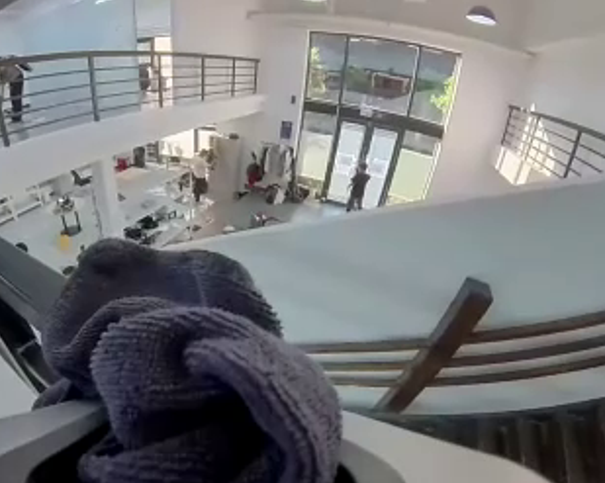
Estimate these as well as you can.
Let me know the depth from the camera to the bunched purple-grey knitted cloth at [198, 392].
94 mm.
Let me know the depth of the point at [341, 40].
5014 mm.
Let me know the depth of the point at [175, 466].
85 mm.
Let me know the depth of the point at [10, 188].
1505 mm.
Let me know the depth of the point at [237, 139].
6005 mm.
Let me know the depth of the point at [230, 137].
5943 mm.
